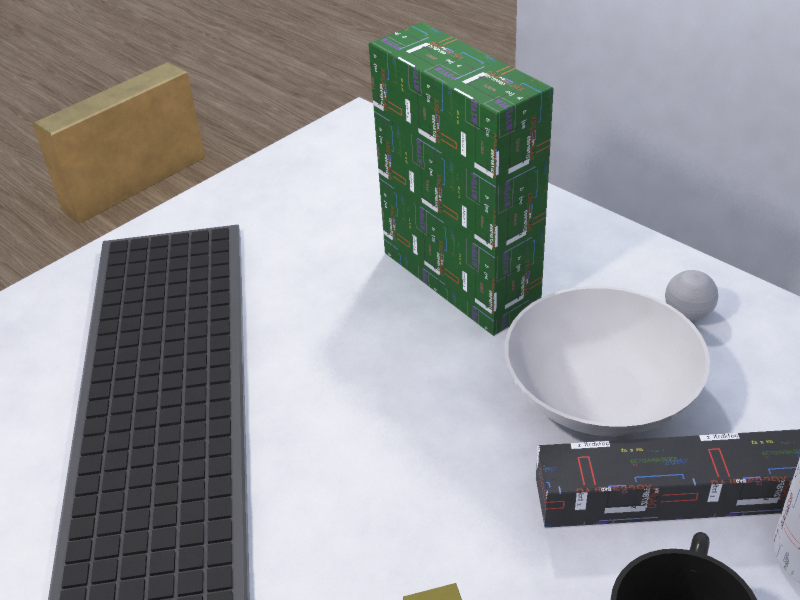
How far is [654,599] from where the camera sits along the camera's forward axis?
1.900 feet

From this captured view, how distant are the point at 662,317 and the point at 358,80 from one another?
2449 mm

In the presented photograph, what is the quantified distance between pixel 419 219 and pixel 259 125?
217.4 centimetres

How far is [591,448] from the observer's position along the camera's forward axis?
678 mm

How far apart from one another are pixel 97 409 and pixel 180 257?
0.19 metres

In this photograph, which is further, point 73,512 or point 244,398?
point 244,398

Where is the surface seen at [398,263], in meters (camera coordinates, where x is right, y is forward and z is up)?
(-0.001, 0.904, 0.034)

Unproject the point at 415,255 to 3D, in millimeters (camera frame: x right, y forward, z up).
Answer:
(14, 871, 40)

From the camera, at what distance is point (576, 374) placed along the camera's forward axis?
2.559ft

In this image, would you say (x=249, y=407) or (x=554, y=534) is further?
(x=249, y=407)

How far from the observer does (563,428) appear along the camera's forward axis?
2.439 feet

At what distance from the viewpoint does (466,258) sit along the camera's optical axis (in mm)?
803

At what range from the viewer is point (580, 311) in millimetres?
799

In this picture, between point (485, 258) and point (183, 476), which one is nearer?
point (183, 476)

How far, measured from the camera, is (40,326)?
864mm

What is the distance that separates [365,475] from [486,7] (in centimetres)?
298.8

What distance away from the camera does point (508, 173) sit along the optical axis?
72.6 cm
